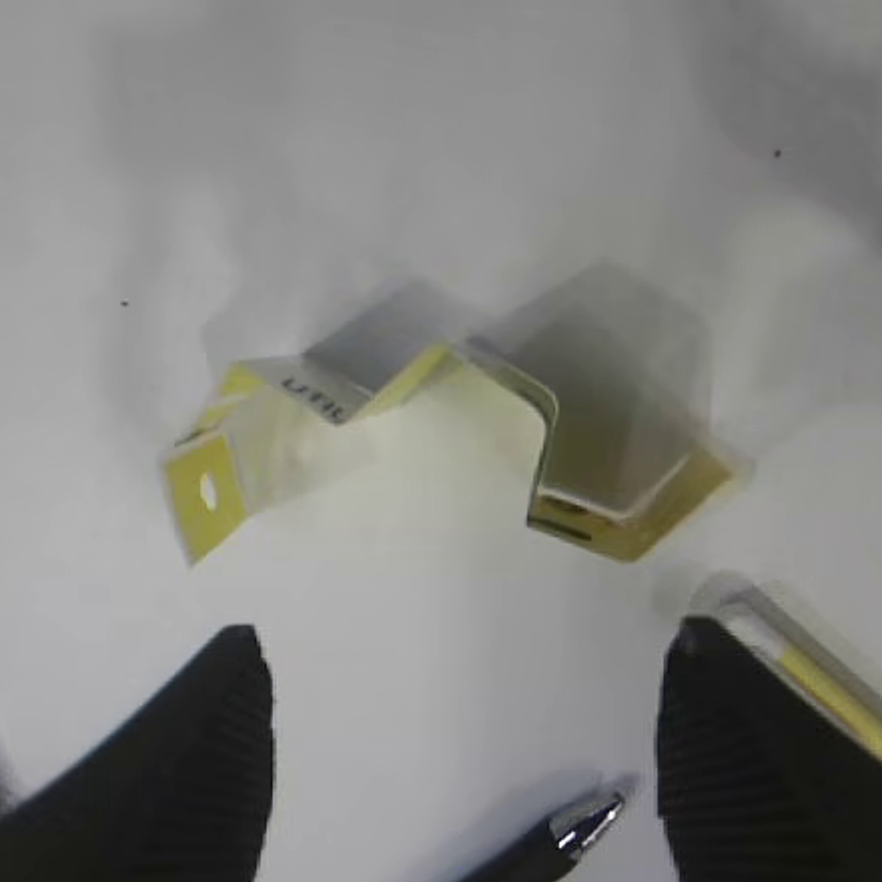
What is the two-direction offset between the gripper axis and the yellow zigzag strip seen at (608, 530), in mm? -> right by 31 mm, then down by 22 mm
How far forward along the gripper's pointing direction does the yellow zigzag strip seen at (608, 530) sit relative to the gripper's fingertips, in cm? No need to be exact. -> 7 cm
